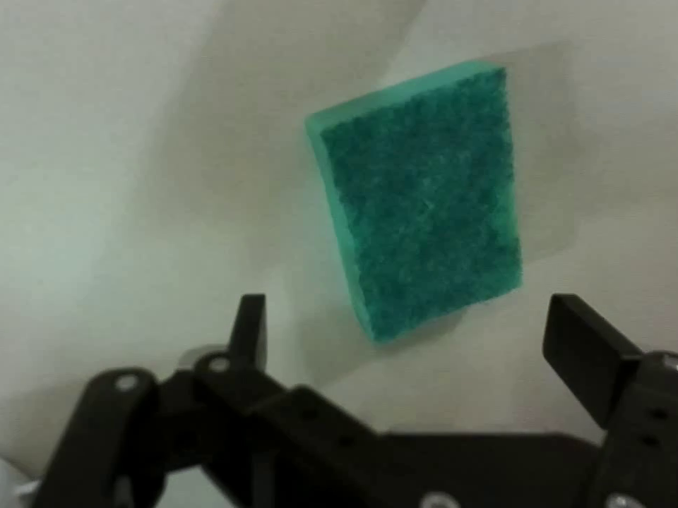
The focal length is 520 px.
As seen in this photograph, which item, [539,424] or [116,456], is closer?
[116,456]

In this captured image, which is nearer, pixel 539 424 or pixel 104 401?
pixel 104 401

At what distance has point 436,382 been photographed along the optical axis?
23.1 cm

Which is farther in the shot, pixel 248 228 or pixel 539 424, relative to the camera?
pixel 539 424

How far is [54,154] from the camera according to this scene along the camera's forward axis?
14.4 centimetres

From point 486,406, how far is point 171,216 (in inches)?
6.69

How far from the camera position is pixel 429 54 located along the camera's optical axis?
0.546 feet

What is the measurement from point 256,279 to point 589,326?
0.104 m

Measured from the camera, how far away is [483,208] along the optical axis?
176 mm

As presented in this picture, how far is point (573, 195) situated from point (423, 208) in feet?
0.250

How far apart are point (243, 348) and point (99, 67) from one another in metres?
0.087

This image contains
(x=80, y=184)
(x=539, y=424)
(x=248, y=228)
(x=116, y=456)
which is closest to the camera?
(x=116, y=456)

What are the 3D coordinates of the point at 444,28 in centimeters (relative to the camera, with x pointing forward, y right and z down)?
(16.5, 3.3, -7.1)

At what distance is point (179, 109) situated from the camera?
0.150 m

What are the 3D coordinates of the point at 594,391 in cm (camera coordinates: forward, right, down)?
(13.8, 6.5, 3.5)

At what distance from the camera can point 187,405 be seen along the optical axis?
109 millimetres

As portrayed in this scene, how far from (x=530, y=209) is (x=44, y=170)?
170 millimetres

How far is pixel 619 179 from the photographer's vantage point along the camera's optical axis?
0.212m

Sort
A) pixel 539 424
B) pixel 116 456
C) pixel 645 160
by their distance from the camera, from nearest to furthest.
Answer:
pixel 116 456
pixel 645 160
pixel 539 424

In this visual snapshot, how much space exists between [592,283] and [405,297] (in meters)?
0.101

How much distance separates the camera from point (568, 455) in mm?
92

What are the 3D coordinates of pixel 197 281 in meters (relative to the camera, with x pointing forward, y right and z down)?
(0.175, -0.049, 0.009)

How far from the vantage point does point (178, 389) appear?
11.2 cm
